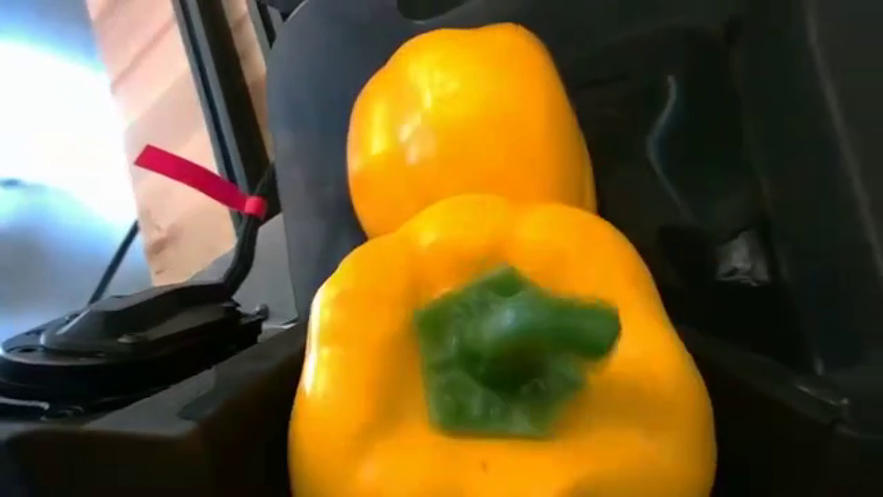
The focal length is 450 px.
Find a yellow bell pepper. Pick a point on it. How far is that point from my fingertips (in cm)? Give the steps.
Where the fingertips would meet: pixel (486, 331), depth ≈ 11.0 cm
Yellow bell pepper: pixel (446, 407), depth ≈ 6.8 cm
Forward = object depth - fingertip depth = 6.8 - 11.0 = -4.2 cm
Right of the fingertips ≈ -1.0 cm
Down from the fingertips ≈ 0.5 cm
Distance = sqrt(forward^2 + right^2 + down^2) = sqrt((-4.2)^2 + (-1.0)^2 + 0.5^2) = 4.3 cm
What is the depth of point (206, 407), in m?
0.06
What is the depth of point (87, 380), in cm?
8.7
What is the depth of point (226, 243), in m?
0.27
